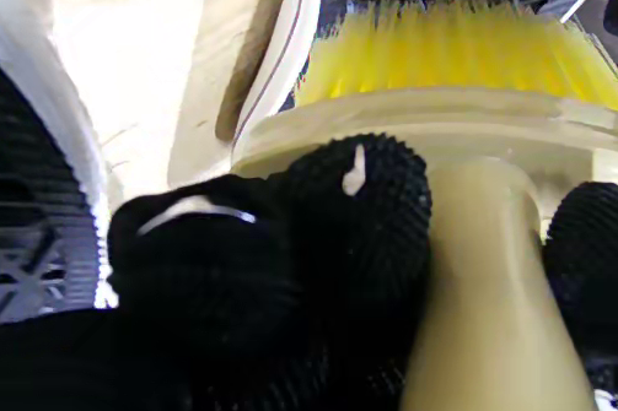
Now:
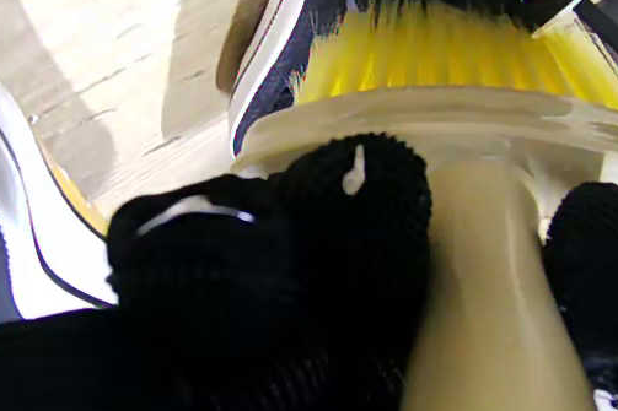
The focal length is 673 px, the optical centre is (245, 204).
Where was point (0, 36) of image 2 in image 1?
hidden
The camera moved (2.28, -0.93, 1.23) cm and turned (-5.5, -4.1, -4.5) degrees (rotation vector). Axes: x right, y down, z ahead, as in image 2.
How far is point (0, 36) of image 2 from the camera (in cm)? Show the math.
Same point in image 1: hidden, so can't triangulate
Depth ≈ 16.8 cm
